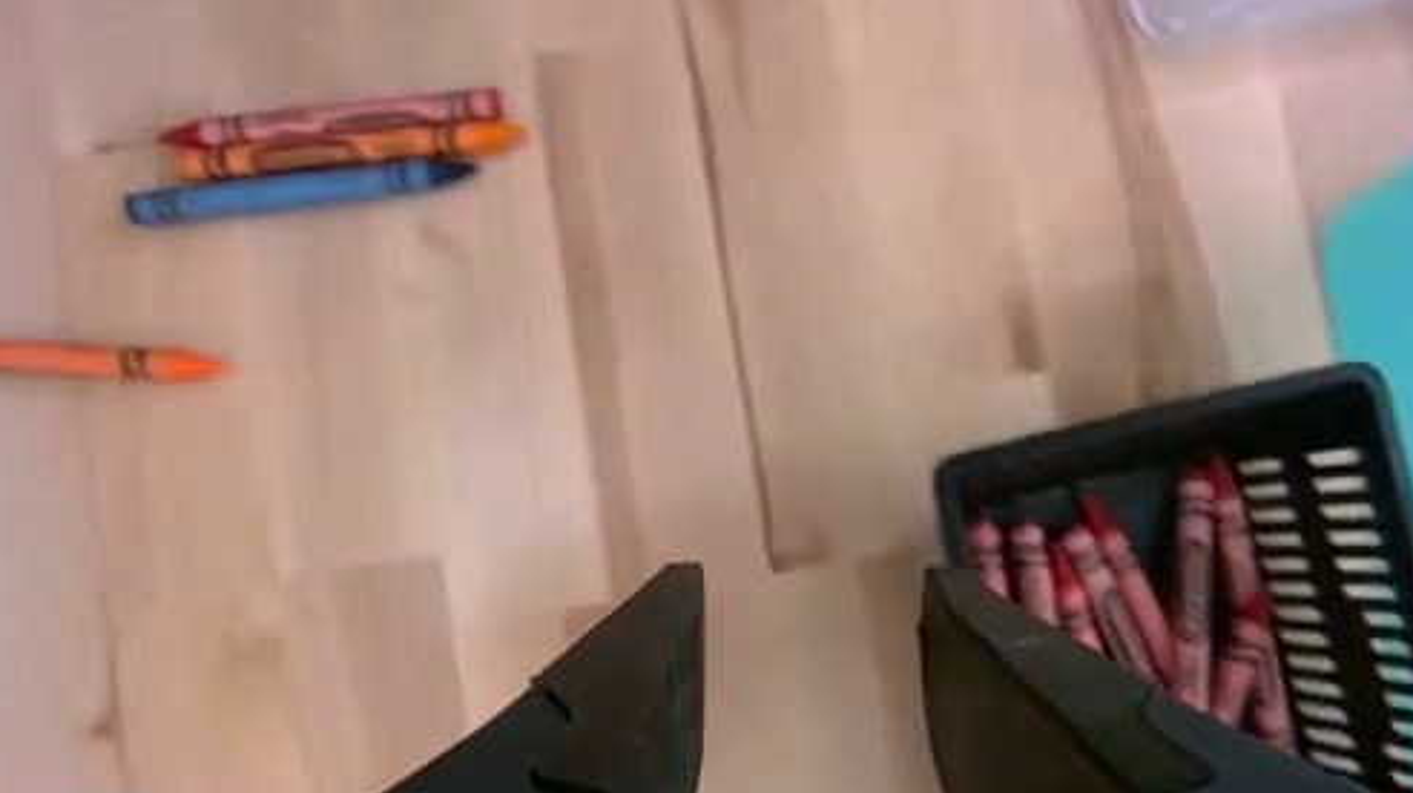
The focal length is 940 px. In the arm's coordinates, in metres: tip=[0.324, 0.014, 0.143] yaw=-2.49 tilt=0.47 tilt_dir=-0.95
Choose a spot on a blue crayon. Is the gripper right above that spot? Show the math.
Blue crayon: at (363, 182)
Going straight down, the gripper lands at: (772, 584)
Error right in the image ≈ -0.111 m
Error up in the image ≈ 0.107 m
Image right, in the arm's axes = (cos(yaw), sin(yaw)) = (cos(-2.49), sin(-2.49)) = (-0.795, -0.606)
Image up, in the arm's axes = (-sin(yaw), cos(yaw)) = (0.606, -0.795)
Move = error right × image right + error up × image up = -0.111 × (-0.795, -0.606) + 0.107 × (0.606, -0.795) = (0.153, -0.018) m
New position = tip + move = (0.324, 0.014) + (0.153, -0.018) = (0.477, -0.004) m
Distance to move = √(0.153² + (-0.018)²) = 0.154 m
Lined up (within 0.02 m)? 0.154 ≥ 0.02, so no
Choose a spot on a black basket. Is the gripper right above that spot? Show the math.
Black basket: at (1302, 426)
Going straight down, the gripper lands at: (772, 584)
Error right in the image ≈ 0.133 m
Error up in the image ≈ 0.039 m
Image right, in the arm's axes = (cos(yaw), sin(yaw)) = (cos(-2.49), sin(-2.49)) = (-0.795, -0.606)
Image up, in the arm's axes = (-sin(yaw), cos(yaw)) = (0.606, -0.795)
Move = error right × image right + error up × image up = 0.133 × (-0.795, -0.606) + 0.039 × (0.606, -0.795) = (-0.082, -0.112) m
New position = tip + move = (0.324, 0.014) + (-0.082, -0.112) = (0.242, -0.098) m
Distance to move = √((-0.082)² + (-0.112)²) = 0.139 m
Lined up (within 0.02 m)? 0.139 ≥ 0.02, so no
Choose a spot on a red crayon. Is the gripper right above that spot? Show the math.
Red crayon: at (1141, 599)
Going straight down, the gripper lands at: (772, 584)
Error right in the image ≈ 0.100 m
Error up in the image ≈ -0.004 m
Image right, in the arm's axes = (cos(yaw), sin(yaw)) = (cos(-2.49), sin(-2.49)) = (-0.795, -0.606)
Image up, in the arm's axes = (-sin(yaw), cos(yaw)) = (0.606, -0.795)
Move = error right × image right + error up × image up = 0.100 × (-0.795, -0.606) + (-0.004) × (0.606, -0.795) = (-0.082, -0.057) m
New position = tip + move = (0.324, 0.014) + (-0.082, -0.057) = (0.242, -0.043) m
Distance to move = √((-0.082)² + (-0.057)²) = 0.100 m
Lined up (within 0.02 m)? 0.100 ≥ 0.02, so no
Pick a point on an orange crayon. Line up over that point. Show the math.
Orange crayon: at (458, 139)
Going straight down, the gripper lands at: (772, 584)
Error right in the image ≈ -0.086 m
Error up in the image ≈ 0.120 m
Image right, in the arm's axes = (cos(yaw), sin(yaw)) = (cos(-2.49), sin(-2.49)) = (-0.795, -0.606)
Image up, in the arm's axes = (-sin(yaw), cos(yaw)) = (0.606, -0.795)
Move = error right × image right + error up × image up = -0.086 × (-0.795, -0.606) + 0.120 × (0.606, -0.795) = (0.141, -0.043) m
New position = tip + move = (0.324, 0.014) + (0.141, -0.043) = (0.465, -0.029) m
Distance to move = √(0.141² + (-0.043)²) = 0.147 m
Lined up before moving (within 0.02 m)? 0.147 ≥ 0.02, so no
